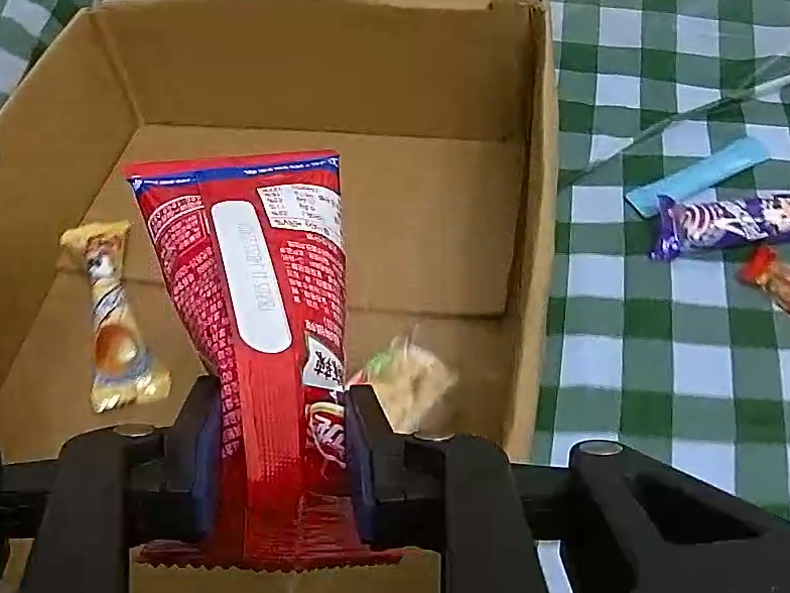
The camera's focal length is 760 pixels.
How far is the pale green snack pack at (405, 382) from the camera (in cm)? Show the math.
Real size ≈ 3.9 cm
Edges: (377, 353), (441, 418)
Apparent size = sqrt((441 - 377)^2 + (418 - 353)^2) = 91 px
Distance from the camera = focal length * real size / apparent size = 760 * 3.9 / 91 = 32.6 cm
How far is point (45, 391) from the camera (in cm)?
37.3
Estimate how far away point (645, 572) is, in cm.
6.0
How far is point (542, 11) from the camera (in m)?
0.35
